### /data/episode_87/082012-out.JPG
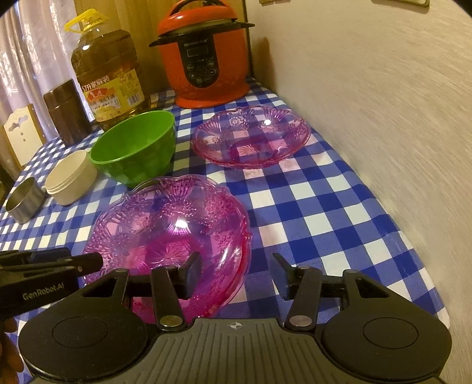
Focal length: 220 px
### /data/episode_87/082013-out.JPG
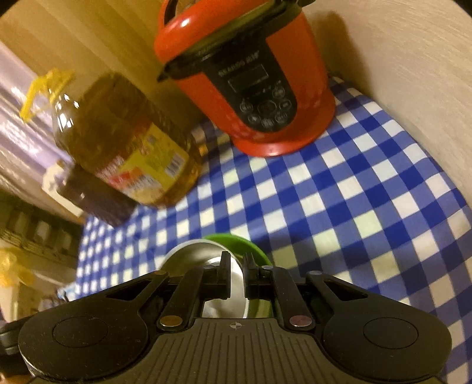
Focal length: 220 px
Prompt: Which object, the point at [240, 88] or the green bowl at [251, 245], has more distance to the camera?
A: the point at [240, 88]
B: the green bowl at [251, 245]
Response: A

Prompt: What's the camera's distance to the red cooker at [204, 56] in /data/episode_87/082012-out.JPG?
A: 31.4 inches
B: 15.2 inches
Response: B

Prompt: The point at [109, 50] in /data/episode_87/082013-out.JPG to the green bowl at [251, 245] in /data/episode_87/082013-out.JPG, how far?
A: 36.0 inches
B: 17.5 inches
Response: B

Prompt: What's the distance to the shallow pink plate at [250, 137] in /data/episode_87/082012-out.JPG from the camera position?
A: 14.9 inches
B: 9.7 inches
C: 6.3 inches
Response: A

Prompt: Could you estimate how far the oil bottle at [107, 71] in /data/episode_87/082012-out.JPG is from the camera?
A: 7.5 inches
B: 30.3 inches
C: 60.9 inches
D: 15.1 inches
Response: D

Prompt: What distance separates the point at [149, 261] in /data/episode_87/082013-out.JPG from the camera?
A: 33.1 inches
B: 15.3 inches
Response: B

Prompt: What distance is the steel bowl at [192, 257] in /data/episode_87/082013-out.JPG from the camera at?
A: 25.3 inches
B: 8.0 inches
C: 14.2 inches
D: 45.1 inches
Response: B

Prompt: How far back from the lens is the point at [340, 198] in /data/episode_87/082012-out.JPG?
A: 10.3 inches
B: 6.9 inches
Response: A

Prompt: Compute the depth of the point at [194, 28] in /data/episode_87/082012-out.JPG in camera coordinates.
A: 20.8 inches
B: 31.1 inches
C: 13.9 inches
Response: C

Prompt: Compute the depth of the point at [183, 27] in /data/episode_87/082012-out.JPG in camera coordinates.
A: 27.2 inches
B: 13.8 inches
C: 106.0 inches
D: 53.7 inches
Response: B

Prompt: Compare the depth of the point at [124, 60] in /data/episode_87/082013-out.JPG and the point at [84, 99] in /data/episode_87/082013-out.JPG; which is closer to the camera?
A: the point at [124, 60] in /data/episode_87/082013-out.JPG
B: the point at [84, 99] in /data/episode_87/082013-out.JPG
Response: B

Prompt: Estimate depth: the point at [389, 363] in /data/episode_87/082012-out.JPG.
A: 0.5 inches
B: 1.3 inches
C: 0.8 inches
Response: B

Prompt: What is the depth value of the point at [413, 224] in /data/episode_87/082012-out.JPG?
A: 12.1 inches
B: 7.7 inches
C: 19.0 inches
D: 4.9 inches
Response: B

